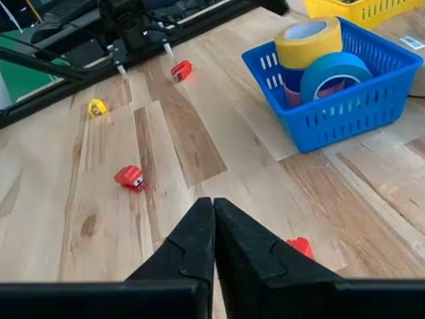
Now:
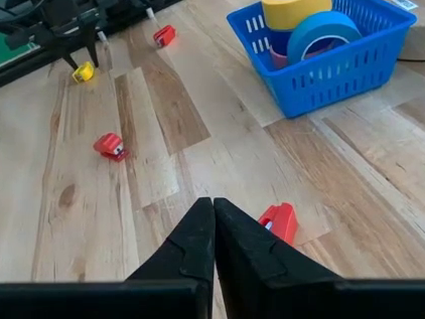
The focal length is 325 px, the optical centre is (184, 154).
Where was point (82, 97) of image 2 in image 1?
[102, 128]
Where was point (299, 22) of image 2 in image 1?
[311, 62]
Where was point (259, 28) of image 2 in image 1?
[272, 65]
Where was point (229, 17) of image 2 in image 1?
[244, 56]
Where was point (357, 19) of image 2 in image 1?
[366, 58]
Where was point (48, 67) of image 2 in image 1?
[70, 99]
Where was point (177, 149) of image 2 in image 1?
[195, 182]
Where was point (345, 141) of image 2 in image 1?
[359, 176]
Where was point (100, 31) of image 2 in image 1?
[119, 65]
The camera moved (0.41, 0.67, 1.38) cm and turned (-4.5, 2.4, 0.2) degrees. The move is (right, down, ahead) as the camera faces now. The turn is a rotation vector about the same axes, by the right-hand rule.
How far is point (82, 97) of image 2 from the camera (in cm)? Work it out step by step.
Same point in image 1: (102, 128)
Lens distortion: small
With the camera's turn undone = (102, 128) rotated by (4.5, -2.4, -0.2) degrees = (86, 102)
Parallax in y = 102 - 97 = 5 px, too small to triangulate
Depth by eye ≈ 48.9 cm
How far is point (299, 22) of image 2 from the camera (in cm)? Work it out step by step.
Same point in image 1: (311, 62)
Lens distortion: small
With the camera's turn undone = (311, 62) rotated by (4.5, -2.4, -0.2) degrees = (298, 35)
Parallax in y = 35 - 22 = 13 px
Pixels from centre = 35 - 154 = -119 px
Depth = (focal length × move down - pixels from centre × move ahead) / parallax = (325 × 0.67 - (-119) × 1.38) / 13 = (217.75 - (-164.22)) / 13 = 381.97 / 13 = 29.4 cm
